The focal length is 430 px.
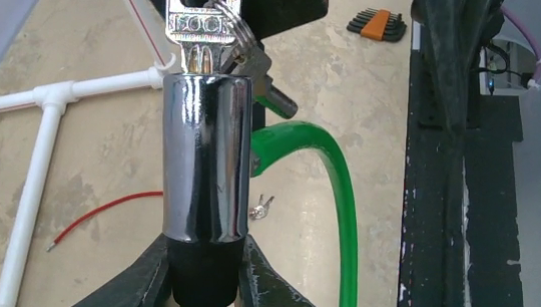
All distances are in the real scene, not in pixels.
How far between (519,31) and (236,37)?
61.0cm

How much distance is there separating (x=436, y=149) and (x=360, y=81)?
0.141 metres

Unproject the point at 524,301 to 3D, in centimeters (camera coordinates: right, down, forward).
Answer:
(24.2, 14.2, 42.6)

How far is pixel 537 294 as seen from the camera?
0.428 metres

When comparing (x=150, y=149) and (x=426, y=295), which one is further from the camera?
(x=150, y=149)

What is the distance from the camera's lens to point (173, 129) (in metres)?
0.098

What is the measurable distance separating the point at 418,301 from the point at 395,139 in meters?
0.197

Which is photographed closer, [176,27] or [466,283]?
[176,27]

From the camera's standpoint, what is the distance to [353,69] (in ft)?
2.023

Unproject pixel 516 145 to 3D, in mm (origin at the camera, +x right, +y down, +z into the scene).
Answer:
(278, -8, 513)

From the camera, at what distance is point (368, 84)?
599 mm

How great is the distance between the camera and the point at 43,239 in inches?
21.39

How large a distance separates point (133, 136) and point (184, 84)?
54.7cm

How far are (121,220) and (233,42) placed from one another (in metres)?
0.489

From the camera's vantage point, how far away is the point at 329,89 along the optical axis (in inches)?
23.78

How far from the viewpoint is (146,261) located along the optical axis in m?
0.107

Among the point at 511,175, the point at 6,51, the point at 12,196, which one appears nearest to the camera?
the point at 511,175

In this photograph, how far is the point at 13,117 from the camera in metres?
0.670

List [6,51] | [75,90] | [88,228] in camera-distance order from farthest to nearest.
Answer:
[6,51], [75,90], [88,228]

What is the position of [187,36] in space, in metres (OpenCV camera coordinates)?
(-0.019, -0.027, 0.099)

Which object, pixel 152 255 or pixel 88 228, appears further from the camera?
pixel 88 228

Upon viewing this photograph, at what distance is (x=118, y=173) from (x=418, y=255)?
393mm

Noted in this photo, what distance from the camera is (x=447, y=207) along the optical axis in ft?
1.605
